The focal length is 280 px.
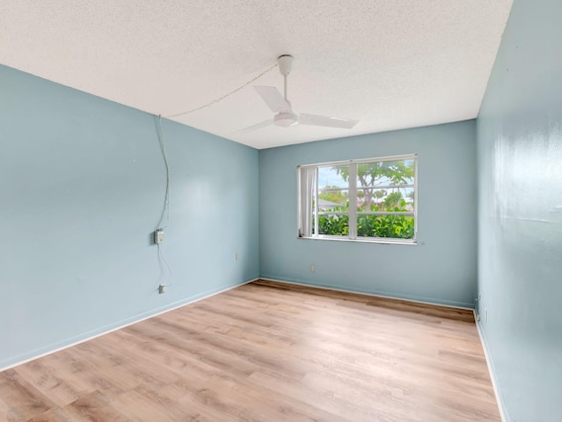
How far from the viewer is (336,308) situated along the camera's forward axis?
12.0 ft

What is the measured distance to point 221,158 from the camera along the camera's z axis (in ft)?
14.6

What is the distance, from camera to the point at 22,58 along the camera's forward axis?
2.09 m

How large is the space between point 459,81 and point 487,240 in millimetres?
1456

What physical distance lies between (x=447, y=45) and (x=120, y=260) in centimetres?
358

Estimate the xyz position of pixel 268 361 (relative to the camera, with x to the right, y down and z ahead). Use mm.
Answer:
(-115, 1284, 2368)

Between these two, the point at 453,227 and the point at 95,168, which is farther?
the point at 453,227

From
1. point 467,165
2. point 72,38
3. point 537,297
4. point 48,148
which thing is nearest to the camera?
point 537,297

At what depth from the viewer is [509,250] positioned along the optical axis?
1642 millimetres

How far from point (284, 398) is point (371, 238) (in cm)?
301

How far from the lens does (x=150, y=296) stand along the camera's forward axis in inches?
131

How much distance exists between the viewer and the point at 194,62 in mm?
2197

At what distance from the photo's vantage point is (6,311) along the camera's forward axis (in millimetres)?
2167

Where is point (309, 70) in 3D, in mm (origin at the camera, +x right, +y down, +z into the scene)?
(237, -1184, 2354)

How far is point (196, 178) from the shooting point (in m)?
3.98

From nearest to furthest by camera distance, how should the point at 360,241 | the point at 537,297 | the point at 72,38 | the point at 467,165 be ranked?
the point at 537,297 < the point at 72,38 < the point at 467,165 < the point at 360,241

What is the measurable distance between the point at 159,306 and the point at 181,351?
3.66 ft

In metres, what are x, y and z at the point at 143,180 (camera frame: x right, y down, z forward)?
(-1.65, -0.37, 3.25)

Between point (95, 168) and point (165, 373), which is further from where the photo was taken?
point (95, 168)

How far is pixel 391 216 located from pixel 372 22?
3.02m

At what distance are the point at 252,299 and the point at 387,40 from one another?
341 cm

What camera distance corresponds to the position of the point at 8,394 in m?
1.86
